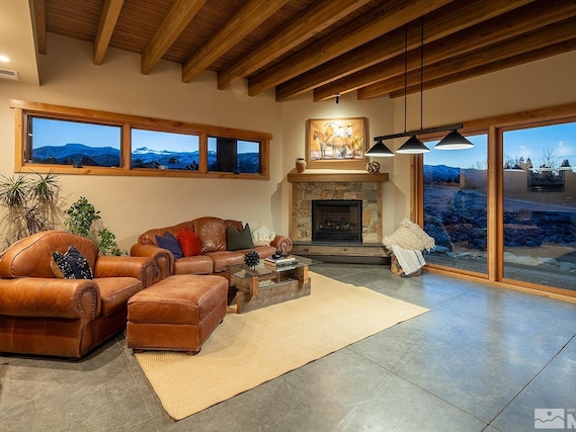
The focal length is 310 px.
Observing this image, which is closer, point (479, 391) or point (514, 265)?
point (479, 391)

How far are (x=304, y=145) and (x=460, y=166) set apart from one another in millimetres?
2791

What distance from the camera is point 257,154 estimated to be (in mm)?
6045

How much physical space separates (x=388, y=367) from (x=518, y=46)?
4108 mm

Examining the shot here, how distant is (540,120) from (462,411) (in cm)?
409

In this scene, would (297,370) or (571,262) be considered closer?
(297,370)

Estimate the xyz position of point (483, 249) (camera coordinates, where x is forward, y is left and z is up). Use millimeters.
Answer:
(4903, -3099, -527)

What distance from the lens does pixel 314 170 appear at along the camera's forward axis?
239 inches

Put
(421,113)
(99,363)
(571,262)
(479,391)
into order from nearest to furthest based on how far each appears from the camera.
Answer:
1. (479,391)
2. (99,363)
3. (571,262)
4. (421,113)

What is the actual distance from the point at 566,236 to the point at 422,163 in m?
2.34

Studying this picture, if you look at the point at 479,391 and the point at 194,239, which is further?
the point at 194,239

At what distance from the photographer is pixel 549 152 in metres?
4.17

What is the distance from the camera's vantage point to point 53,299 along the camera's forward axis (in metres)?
2.35

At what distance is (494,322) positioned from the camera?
3.21 metres

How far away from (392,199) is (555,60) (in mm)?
2989

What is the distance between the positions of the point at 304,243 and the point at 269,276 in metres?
2.30

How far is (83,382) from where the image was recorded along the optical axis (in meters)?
2.21

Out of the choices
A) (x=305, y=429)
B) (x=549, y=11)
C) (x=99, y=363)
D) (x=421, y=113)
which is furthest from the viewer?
(x=421, y=113)

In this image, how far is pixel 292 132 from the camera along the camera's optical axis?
619 centimetres

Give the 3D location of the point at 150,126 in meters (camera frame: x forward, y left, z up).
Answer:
(4.87, 2.11, 1.37)

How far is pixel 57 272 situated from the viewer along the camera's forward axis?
282 centimetres

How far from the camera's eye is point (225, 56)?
15.9ft

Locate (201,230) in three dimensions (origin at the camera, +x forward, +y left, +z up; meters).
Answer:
(4.97, 1.35, -0.22)
